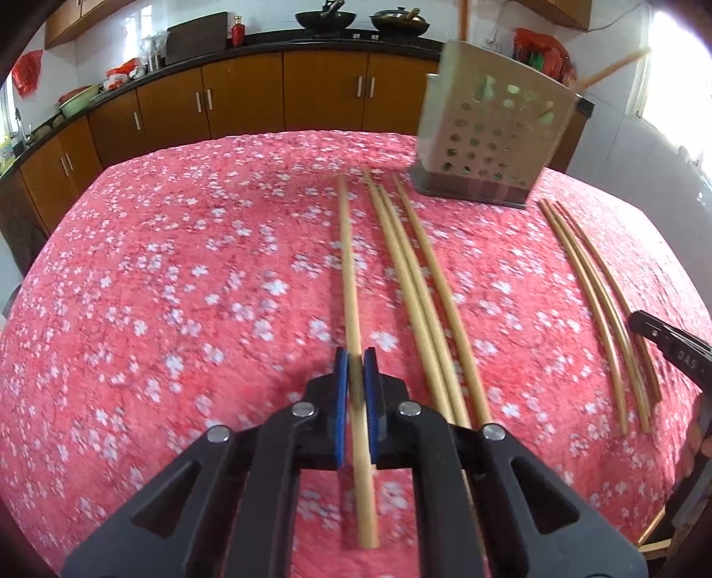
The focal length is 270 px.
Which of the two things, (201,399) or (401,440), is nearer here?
(401,440)

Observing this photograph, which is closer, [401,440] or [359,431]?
[401,440]

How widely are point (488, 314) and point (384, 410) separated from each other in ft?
0.356

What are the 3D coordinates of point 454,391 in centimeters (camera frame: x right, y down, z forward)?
(4.8, 4.9, 12.0)

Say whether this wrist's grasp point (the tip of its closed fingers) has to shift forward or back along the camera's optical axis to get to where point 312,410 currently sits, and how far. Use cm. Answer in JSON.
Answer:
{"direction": "back", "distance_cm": 5.4}

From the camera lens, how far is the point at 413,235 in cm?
19.5

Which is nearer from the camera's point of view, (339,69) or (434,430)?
(434,430)

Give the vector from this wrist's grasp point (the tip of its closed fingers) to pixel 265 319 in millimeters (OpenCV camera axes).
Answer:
(-48, -19, 12)

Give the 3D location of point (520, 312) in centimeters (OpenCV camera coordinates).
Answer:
(11.0, 1.5, 15.8)

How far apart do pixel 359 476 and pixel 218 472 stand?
0.066 metres

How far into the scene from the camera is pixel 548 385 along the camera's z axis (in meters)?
0.126

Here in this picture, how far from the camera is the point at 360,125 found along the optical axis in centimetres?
118.0

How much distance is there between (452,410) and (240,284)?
0.136 m

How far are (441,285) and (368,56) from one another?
1.274 m

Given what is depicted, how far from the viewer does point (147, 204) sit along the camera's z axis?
20.5 centimetres

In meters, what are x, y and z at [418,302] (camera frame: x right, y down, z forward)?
(0.036, 0.007, 0.153)

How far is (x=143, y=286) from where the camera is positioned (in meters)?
0.147

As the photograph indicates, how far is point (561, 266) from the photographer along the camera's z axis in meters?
0.194

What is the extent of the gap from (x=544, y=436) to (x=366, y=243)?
0.167 m

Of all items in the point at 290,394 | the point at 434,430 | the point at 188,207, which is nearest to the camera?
the point at 434,430

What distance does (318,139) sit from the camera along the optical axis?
0.296 metres

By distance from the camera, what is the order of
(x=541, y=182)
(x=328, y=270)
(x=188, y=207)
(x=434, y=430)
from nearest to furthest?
(x=434, y=430)
(x=328, y=270)
(x=188, y=207)
(x=541, y=182)

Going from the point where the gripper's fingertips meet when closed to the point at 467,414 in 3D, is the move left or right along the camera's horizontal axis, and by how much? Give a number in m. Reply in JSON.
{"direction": "right", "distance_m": 0.055}

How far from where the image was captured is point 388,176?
249mm

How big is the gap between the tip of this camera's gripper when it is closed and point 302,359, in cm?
2.6

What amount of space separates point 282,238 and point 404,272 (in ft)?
0.280

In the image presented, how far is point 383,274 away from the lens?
0.169 meters
